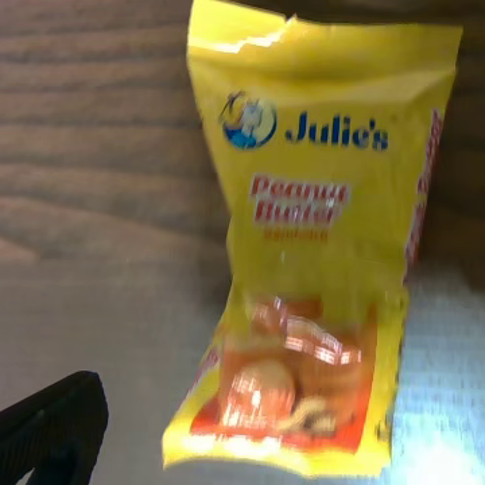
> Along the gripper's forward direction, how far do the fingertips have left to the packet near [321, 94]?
1.3 inches
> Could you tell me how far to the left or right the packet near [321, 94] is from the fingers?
0.2 inches to the right
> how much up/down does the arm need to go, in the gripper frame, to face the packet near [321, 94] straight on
2.3 inches up
